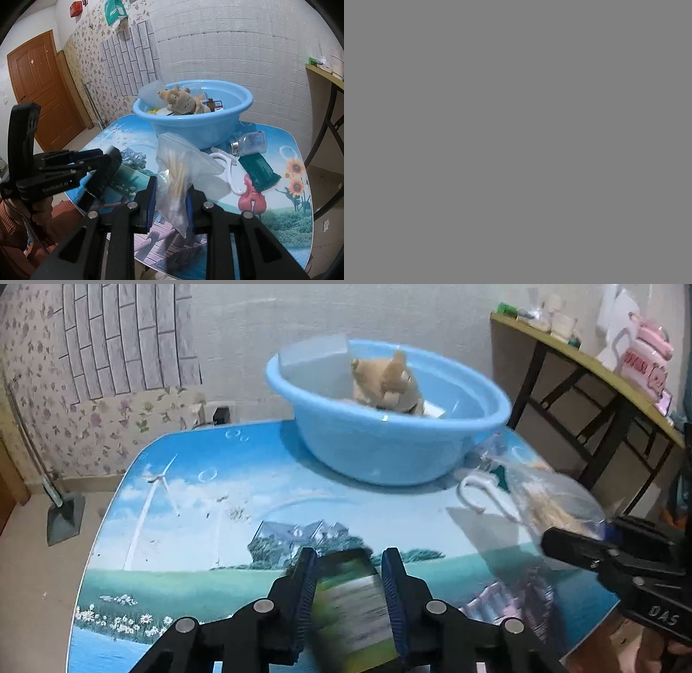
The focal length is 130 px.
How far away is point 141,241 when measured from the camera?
13.7cm

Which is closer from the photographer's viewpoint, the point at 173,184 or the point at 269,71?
the point at 173,184

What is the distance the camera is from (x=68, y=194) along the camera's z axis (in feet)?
0.708

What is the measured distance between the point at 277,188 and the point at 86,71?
1.825 metres

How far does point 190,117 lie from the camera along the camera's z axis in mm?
170

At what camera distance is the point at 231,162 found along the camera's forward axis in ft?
0.673

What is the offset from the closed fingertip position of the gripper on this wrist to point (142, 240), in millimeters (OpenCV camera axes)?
(-38, 88, 8)

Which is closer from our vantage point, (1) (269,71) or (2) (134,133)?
(2) (134,133)

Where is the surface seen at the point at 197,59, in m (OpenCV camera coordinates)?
(0.156, -0.488, 0.624)

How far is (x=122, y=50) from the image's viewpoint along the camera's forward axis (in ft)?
2.619

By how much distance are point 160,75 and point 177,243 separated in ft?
3.015

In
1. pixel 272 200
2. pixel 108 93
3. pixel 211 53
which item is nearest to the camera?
pixel 272 200

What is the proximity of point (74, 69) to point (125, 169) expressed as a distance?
1.974 meters

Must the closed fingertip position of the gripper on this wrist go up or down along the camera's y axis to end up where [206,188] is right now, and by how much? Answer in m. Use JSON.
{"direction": "down", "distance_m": 0.029}

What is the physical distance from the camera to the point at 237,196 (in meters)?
0.165

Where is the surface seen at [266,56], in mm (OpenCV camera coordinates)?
(475, -441, 408)

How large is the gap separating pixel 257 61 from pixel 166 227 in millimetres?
755

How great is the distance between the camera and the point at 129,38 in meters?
0.691

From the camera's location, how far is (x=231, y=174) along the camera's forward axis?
0.194 meters

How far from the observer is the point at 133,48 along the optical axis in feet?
2.441

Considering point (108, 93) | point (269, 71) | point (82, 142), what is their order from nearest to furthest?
point (269, 71) → point (108, 93) → point (82, 142)

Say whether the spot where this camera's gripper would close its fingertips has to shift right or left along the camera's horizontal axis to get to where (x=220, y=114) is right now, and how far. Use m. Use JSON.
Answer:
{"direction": "right", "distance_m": 0.066}

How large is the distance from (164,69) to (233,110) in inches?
30.11

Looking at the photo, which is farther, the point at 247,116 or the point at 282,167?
the point at 247,116

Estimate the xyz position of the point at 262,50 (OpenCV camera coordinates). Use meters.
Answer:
(0.451, -0.465, 0.402)

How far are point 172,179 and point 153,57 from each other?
891 mm

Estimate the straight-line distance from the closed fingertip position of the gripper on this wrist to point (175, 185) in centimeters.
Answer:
1.8
